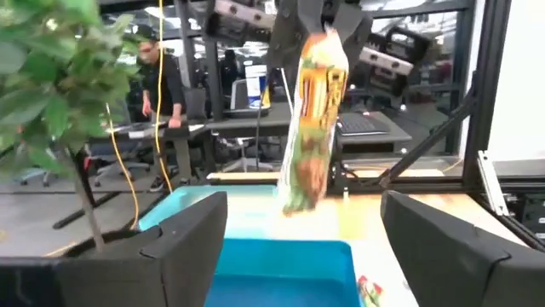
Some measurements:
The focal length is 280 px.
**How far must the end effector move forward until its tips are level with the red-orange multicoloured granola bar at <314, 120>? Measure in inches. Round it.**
About 2 in, forward only.

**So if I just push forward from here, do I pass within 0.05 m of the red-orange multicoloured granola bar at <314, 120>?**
yes

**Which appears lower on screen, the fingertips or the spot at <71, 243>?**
The spot at <71, 243> is lower in the image.

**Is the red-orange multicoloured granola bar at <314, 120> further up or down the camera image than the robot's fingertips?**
The red-orange multicoloured granola bar at <314, 120> is further up in the camera image.

